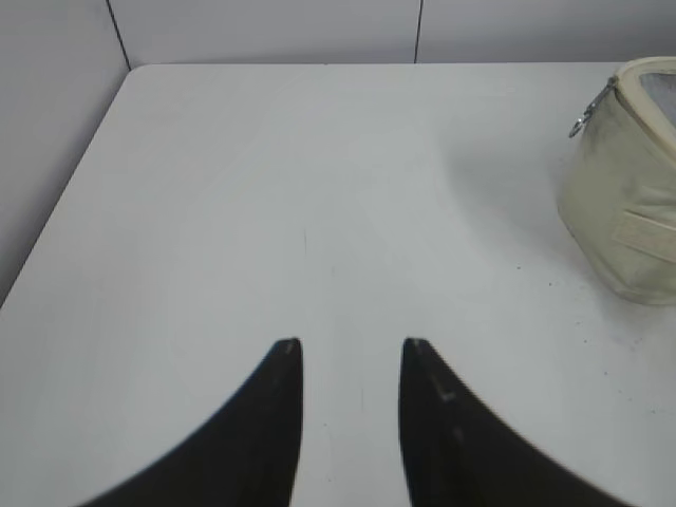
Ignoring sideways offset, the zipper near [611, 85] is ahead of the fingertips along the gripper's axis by 320 mm.
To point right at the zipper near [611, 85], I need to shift 205 mm to the right and 39 mm up.
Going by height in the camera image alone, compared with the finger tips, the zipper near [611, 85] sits higher.
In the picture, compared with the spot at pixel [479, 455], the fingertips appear higher.
